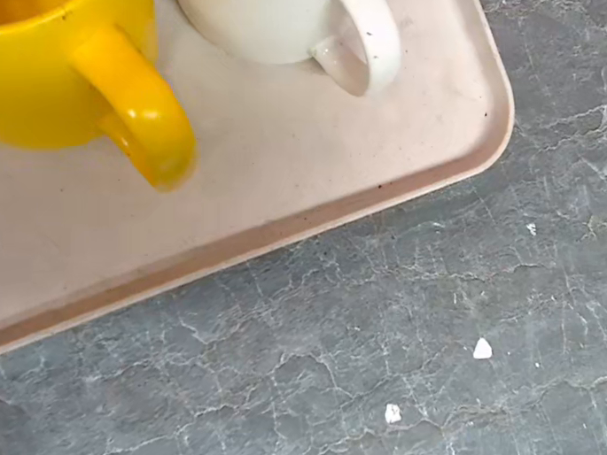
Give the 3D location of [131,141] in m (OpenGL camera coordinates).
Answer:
(-0.048, 0.024, -0.183)

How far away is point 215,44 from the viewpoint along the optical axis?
0.851 feet

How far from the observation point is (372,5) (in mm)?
202

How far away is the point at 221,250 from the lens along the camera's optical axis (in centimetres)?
25.0

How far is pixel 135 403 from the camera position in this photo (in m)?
0.241

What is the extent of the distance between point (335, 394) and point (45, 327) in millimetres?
111

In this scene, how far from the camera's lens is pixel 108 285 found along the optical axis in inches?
9.56

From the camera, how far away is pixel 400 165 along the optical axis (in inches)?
10.50

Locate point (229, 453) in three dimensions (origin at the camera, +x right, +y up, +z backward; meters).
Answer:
(-0.026, -0.080, -0.242)

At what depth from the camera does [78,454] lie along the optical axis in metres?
0.236

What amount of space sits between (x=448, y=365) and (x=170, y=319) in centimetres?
11.7

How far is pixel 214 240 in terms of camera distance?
0.821 feet

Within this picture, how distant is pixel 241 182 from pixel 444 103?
3.95 inches

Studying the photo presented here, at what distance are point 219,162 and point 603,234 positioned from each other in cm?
18.6

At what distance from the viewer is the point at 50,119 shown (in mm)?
208

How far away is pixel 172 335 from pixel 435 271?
0.112m

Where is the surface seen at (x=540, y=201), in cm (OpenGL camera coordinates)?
(11.6, 1.2, -27.7)

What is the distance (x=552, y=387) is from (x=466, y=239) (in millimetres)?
74
